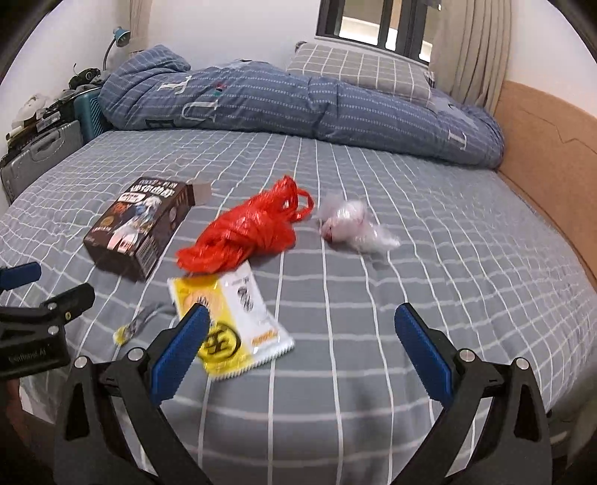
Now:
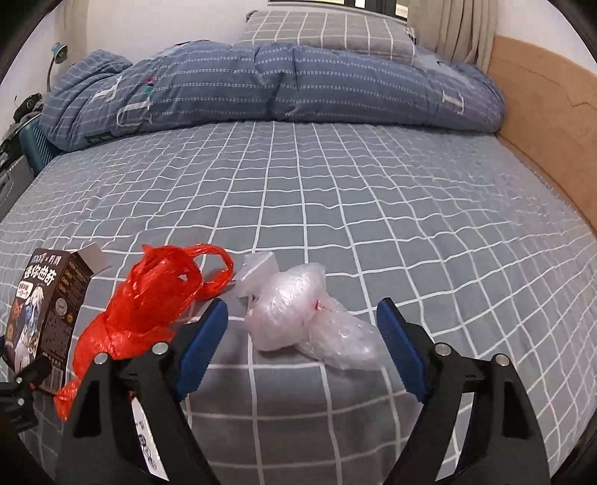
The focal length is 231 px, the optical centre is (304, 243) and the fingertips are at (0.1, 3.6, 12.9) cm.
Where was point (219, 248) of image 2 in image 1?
[307, 194]
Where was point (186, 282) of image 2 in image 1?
[287, 207]
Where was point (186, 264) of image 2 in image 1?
[293, 194]
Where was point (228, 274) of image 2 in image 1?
[308, 209]
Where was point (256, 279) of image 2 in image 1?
[329, 205]
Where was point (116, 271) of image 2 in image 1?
[219, 204]
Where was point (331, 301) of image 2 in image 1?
[370, 218]
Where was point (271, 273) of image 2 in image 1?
[339, 201]
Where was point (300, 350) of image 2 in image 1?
[350, 245]
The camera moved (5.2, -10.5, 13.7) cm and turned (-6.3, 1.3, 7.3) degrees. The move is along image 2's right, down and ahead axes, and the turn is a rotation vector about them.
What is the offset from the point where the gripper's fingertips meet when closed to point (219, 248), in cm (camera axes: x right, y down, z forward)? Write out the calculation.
Match in image 1: (307, 194)
Lens distortion: small
With the camera's turn undone = (307, 194) rotated by (6.3, -1.3, -7.3) degrees = (294, 167)
Disparity in y = 167 − 248 = -81 px
Pixels from centre = 167 − 243 = -76 px
Depth = (focal length × move down − pixels from centre × move ahead) / disparity = (231 × (-10.5) − (-76) × 13.7) / (-81) = (-2425.5 − (-1041.2)) / (-81) = -1384.3 / (-81) = 17.1 cm
Right of the camera ≈ -6.7 cm
Down from the camera ≈ 0.4 cm
Offset = (right, down, depth) − fingertips = (-6.7, 0.4, 17.1) − (0.1, 3.6, 12.9) = (-6.8, -3.2, 4.2) cm
Between the fingers? no
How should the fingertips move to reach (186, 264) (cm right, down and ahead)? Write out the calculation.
Match in image 1: (293, 194)
Lens distortion: large, but it mostly cancels out here
With the camera's turn undone = (293, 194) rotated by (6.3, -1.3, -7.3) degrees = (279, 169)
Disparity in y = 169 − 264 = -95 px
Pixels from centre = 169 − 243 = -74 px
Depth = (focal length × move down − pixels from centre × move ahead) / disparity = (231 × (-10.5) − (-74) × 13.7) / (-95) = (-2425.5 − (-1013.8)) / (-95) = -1411.7 / (-95) = 14.9 cm
Right of the camera ≈ -8.4 cm
Down from the camera ≈ 1.5 cm
Offset = (right, down, depth) − fingertips = (-8.4, 1.5, 14.9) − (0.1, 3.6, 12.9) = (-8.5, -2.1, 2.0) cm
Between the fingers? no
